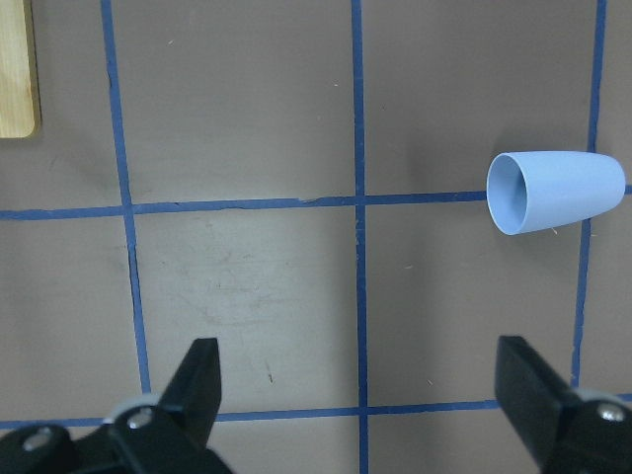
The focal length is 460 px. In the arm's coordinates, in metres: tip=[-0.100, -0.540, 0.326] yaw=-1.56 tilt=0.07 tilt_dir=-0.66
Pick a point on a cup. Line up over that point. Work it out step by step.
Cup: pixel (557, 191)
Spot straight below the gripper: (328, 225)
Error right in the image ≈ 0.201 m
Error up in the image ≈ 0.037 m
Image right, in the arm's axes = (cos(yaw), sin(yaw)) = (cos(-1.56), sin(-1.56)) = (0.011, -1.000)
Image up, in the arm's axes = (-sin(yaw), cos(yaw)) = (1.000, 0.011)
Move = error right · image right + error up · image up = 0.201 · (0.011, -1.000) + 0.037 · (1.000, 0.011) = (0.039, -0.201) m
New position = tip + move = (-0.100, -0.540) + (0.039, -0.201) = (-0.061, -0.741) m
Length of the move = √(0.039² + (-0.201)²) = 0.205 m
Lined up before the move (within 0.02 m)? 0.205 ≥ 0.02, so no
